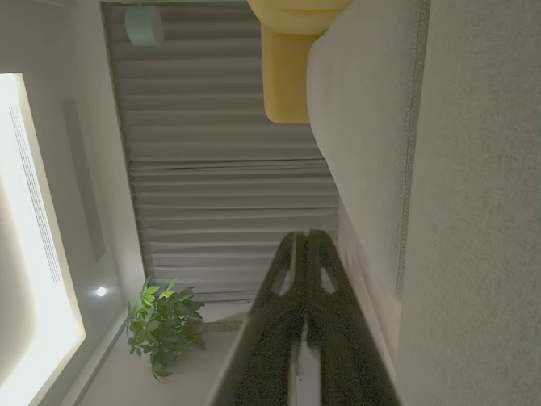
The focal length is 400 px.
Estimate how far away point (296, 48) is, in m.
2.645
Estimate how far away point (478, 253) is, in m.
0.244
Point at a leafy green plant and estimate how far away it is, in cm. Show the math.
Position in the image: (164, 326)
Edges: (161, 286), (167, 376)
Apparent size = sqrt((167 - 161)**2 + (376 - 286)**2) = 90 px
Real size ~ 77.2 cm
Distance from the camera = focal length * real size / apparent size = 400 * 77.2 / 90 = 343.1 cm
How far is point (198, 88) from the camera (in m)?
3.610
